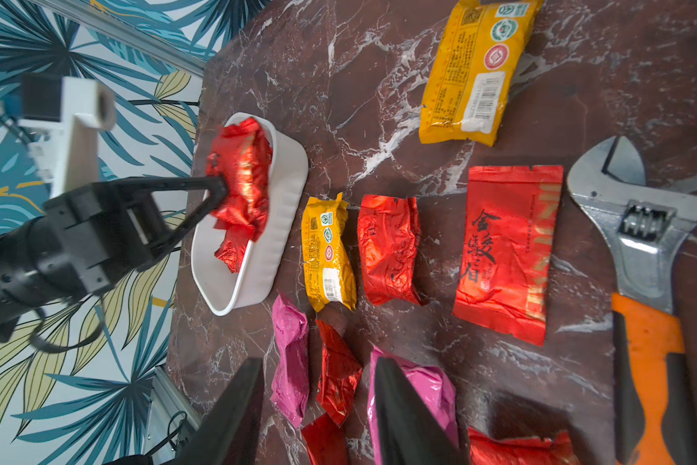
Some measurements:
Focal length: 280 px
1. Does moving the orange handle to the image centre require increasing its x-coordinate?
no
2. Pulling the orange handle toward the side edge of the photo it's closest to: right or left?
right
